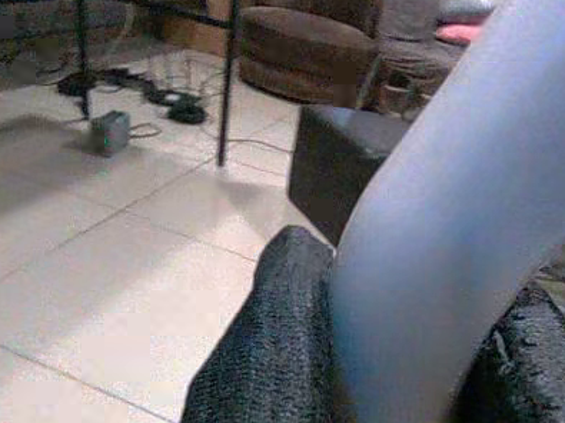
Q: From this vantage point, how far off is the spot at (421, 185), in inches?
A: 2.6 inches
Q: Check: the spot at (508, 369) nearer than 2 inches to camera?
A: no
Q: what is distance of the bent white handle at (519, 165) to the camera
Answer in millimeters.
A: 60 millimeters
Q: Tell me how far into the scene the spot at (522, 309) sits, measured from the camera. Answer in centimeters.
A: 7.0 centimeters
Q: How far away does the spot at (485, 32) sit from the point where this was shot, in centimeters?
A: 6.7 centimeters
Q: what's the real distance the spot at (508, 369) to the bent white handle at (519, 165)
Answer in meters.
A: 0.023 meters
